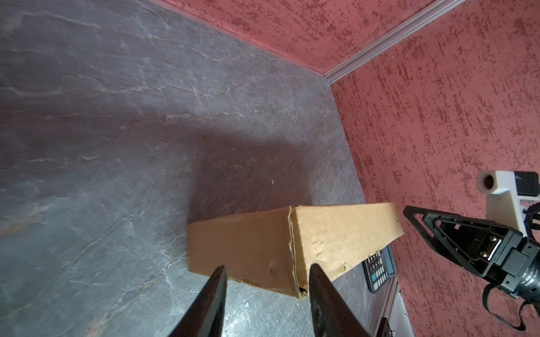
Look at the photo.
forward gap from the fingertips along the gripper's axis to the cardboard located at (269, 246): 3 cm.
